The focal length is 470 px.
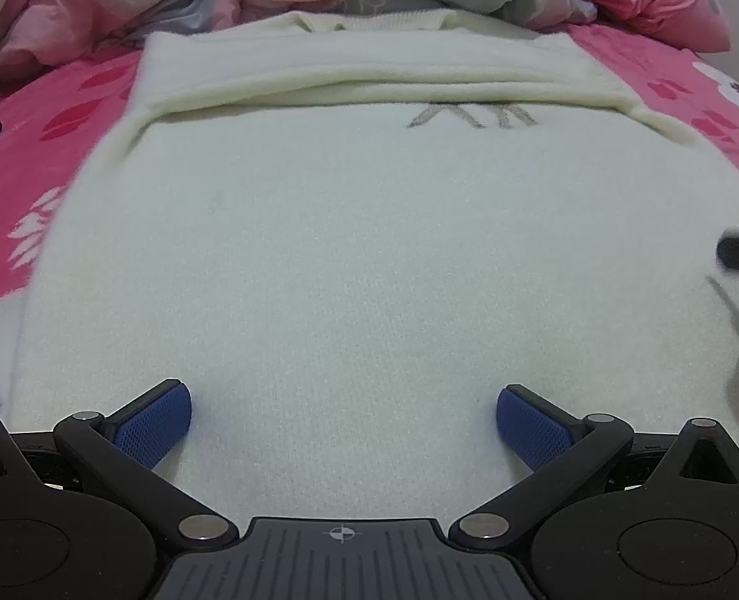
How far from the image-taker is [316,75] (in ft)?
0.983

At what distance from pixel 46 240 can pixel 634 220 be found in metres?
0.290

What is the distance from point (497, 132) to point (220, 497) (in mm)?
254

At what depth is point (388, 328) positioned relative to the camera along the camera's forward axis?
16.5 centimetres

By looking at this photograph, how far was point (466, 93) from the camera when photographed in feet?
1.023

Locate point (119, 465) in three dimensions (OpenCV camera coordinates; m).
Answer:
(-0.044, 0.030, 0.072)

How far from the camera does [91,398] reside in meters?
0.138

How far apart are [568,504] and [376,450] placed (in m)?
0.073

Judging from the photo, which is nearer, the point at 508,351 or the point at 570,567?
the point at 570,567

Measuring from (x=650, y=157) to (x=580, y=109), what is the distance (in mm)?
77

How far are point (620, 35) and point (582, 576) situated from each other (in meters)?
0.798

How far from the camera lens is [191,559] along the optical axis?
5.4 centimetres

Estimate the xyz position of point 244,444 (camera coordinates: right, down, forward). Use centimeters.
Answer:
(-3.6, 4.3, 13.3)

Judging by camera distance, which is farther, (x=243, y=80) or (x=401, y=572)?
(x=243, y=80)

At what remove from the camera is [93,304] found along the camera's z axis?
6.48 inches

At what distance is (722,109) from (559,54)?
256 mm

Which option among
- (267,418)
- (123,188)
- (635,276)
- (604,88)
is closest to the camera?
(267,418)

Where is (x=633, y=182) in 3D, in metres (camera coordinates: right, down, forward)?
(0.159, -0.068, 0.248)

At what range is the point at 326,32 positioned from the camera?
1.295 feet

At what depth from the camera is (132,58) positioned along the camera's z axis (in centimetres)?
42.4

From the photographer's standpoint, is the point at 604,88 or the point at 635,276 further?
the point at 604,88

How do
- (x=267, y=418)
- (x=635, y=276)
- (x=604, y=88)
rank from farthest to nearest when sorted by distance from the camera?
(x=604, y=88) → (x=635, y=276) → (x=267, y=418)

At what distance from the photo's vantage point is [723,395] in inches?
5.81
